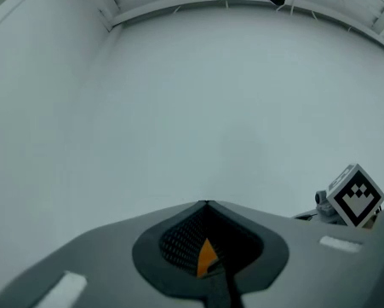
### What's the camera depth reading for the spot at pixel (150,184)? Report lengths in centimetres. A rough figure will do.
Approximately 67 cm

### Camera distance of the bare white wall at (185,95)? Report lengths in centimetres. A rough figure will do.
Approximately 72 cm

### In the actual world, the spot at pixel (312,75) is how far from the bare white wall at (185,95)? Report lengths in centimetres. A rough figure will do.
Approximately 91 cm

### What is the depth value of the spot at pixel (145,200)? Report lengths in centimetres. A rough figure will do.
Approximately 66 cm

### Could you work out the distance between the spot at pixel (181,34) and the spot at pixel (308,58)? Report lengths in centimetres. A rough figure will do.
Approximately 106 cm

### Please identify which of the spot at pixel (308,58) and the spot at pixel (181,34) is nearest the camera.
The spot at pixel (308,58)

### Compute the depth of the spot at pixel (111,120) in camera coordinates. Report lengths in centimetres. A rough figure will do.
Approximately 78 cm

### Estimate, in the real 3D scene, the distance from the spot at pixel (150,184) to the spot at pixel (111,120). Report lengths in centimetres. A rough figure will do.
Approximately 51 cm

